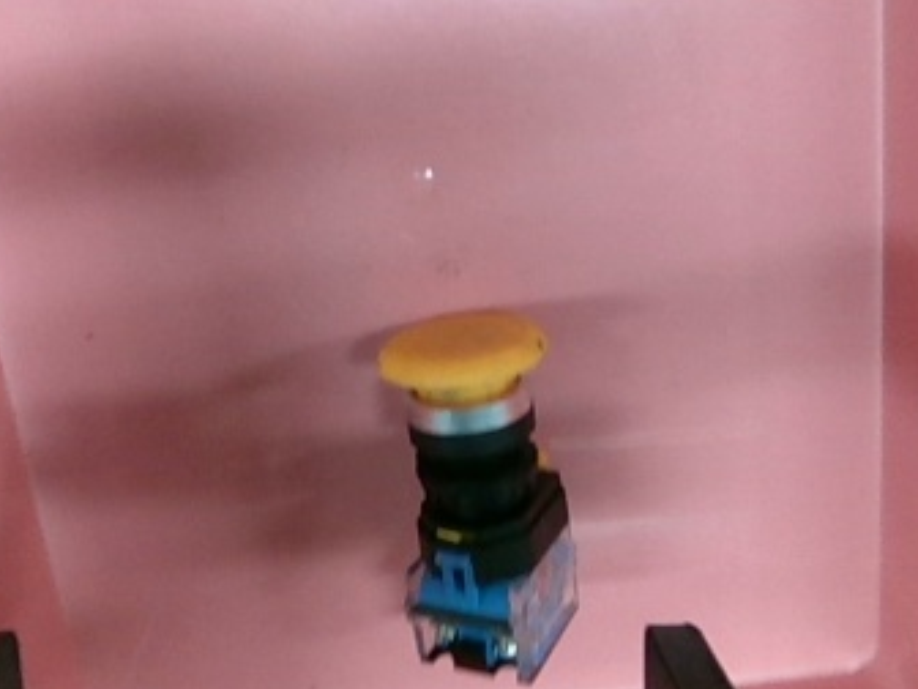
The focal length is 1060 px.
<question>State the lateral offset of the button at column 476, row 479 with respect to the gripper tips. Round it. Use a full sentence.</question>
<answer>The TCP must translate sideways to align with the button at column 476, row 479, by 3 centimeters to the right.</answer>
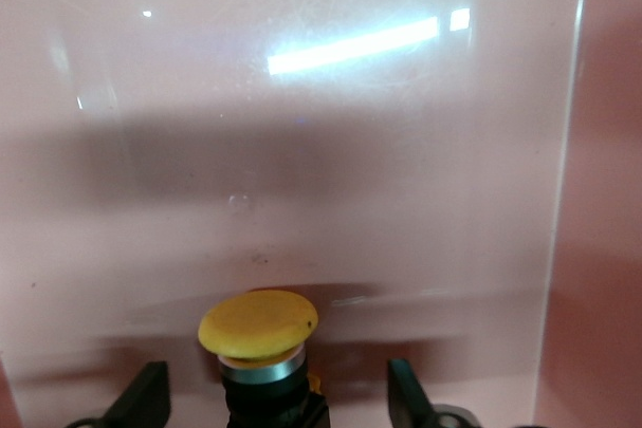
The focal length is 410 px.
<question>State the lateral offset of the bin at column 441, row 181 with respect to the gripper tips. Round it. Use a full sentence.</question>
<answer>The TCP must translate sideways to align with the bin at column 441, row 181, by 6 centimeters to the right.</answer>
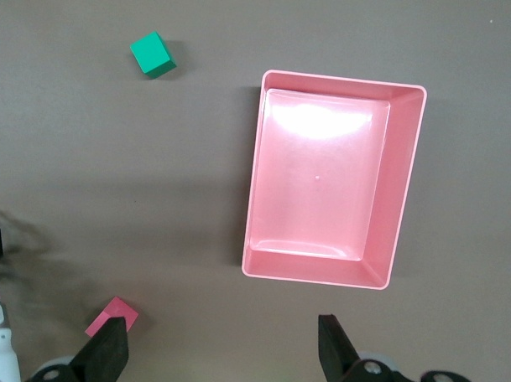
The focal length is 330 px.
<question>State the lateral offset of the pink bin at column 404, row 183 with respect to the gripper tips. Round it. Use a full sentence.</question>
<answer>The TCP must translate sideways to align with the pink bin at column 404, row 183, by 26 centimeters to the right.</answer>
